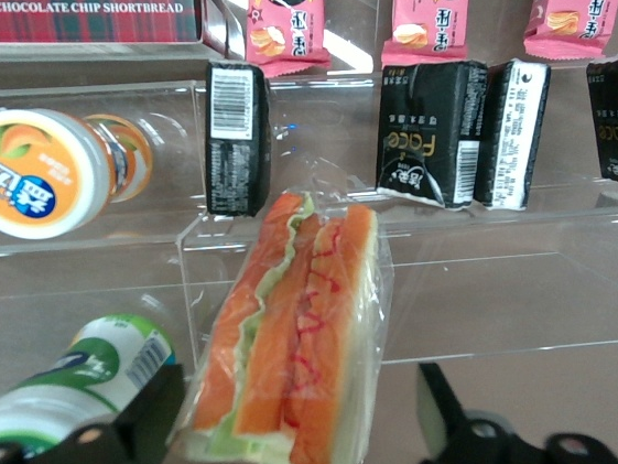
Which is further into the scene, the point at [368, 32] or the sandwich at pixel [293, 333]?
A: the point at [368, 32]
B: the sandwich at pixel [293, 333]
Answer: A
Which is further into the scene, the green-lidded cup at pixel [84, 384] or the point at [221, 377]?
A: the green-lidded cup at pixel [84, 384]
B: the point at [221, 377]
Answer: A
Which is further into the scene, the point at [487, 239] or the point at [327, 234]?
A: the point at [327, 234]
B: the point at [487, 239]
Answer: B
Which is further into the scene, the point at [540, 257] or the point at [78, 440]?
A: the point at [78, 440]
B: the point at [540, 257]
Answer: B
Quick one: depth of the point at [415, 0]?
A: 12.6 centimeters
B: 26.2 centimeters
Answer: B
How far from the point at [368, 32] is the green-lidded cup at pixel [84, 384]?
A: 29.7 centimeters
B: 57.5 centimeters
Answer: A
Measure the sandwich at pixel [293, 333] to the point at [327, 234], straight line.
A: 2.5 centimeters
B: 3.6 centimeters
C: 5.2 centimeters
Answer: C
